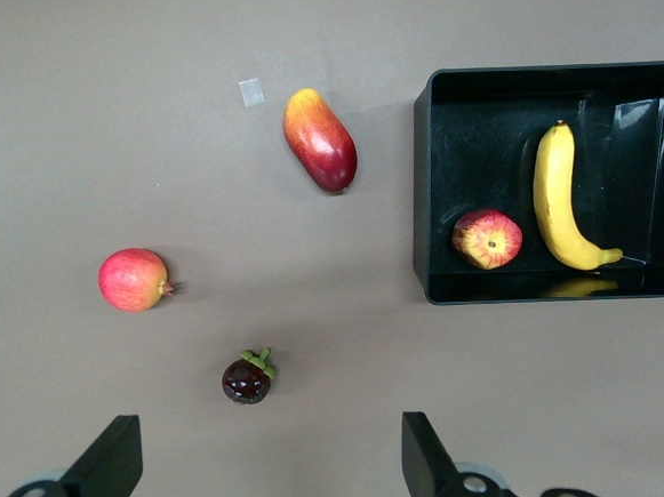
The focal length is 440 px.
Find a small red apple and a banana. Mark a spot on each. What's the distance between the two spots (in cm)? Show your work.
Small red apple: at (487, 239), depth ≈ 50.1 cm
Banana: at (576, 251), depth ≈ 53.1 cm
Gap across the image ≈ 12.2 cm
Depth gap = 53.1 - 50.1 = 3.0 cm
Distance = sqrt(gap across the image^2 + depth gap^2) = sqrt(12.2^2 + 3.0^2) = 12.6 cm
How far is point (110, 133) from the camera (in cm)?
54.1
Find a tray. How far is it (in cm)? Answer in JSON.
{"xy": [482, 119], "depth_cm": 53.8}
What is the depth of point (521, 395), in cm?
60.8
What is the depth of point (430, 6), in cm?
51.5
